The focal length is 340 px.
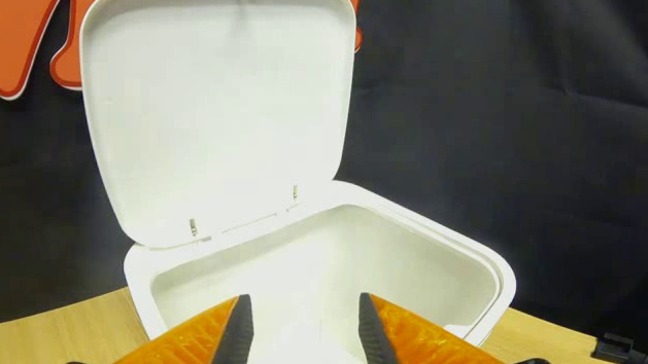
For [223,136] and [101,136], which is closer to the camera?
[101,136]

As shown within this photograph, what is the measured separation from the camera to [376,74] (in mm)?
550

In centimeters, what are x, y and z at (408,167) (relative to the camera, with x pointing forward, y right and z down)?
(69.3, 18.2, -3.5)

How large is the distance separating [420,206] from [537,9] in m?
0.572

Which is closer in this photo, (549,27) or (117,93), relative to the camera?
(117,93)

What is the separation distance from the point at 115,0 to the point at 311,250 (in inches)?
10.50

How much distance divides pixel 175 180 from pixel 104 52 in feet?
0.346

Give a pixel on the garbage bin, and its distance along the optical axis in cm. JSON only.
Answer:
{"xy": [471, 277], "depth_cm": 20.0}

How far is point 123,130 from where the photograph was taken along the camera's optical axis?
0.166 m

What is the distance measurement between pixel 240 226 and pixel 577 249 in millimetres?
962

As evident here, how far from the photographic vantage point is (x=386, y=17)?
50.7cm

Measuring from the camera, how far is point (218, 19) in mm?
171

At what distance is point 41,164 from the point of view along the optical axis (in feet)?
0.825

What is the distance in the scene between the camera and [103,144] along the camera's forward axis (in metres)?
0.160

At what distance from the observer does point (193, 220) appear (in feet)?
0.738

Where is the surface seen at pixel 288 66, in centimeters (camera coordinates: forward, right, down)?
(22.5, -2.5, -9.5)

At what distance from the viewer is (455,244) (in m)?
0.208

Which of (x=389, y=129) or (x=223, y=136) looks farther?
(x=389, y=129)
